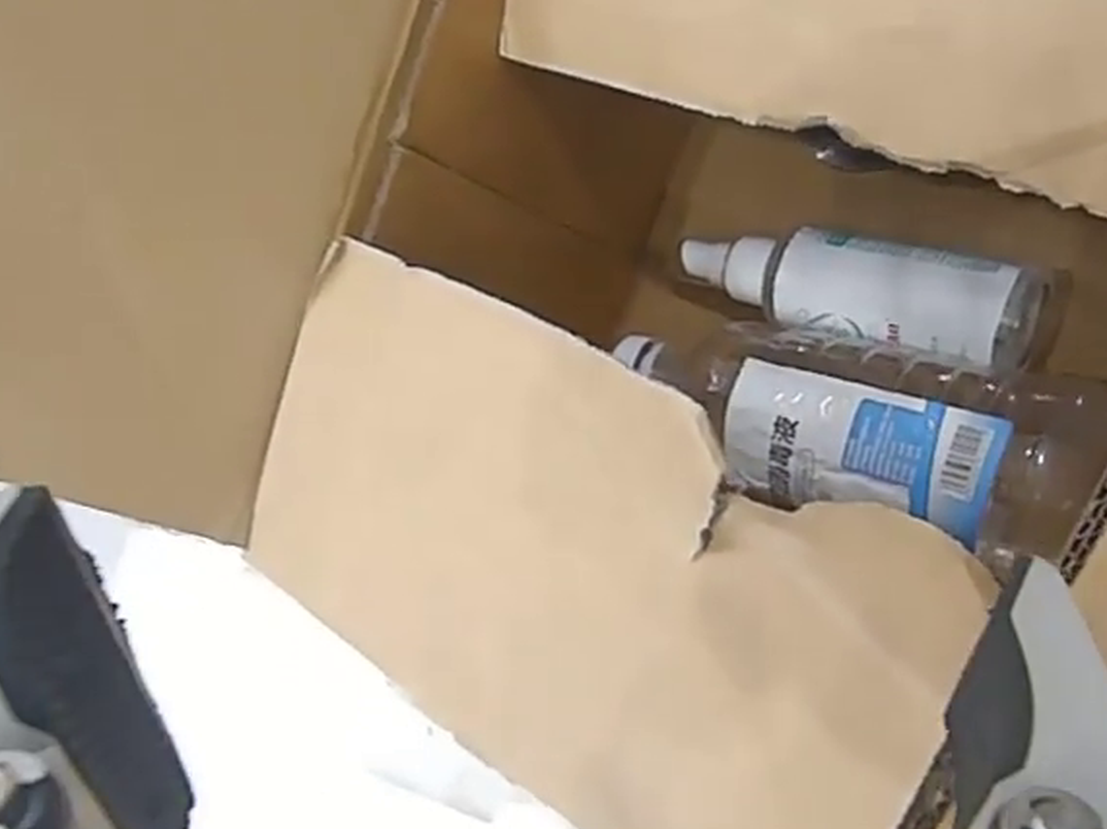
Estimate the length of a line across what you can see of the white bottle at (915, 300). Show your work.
Actual size ≈ 14.4 cm
Endpoints: (681, 256), (1055, 327)
Size in pixels = sqrt((1055 - 681)^2 + (327 - 256)^2) = 381 px
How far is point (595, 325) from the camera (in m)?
0.41
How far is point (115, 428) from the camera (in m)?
0.31
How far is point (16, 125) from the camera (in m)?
0.27
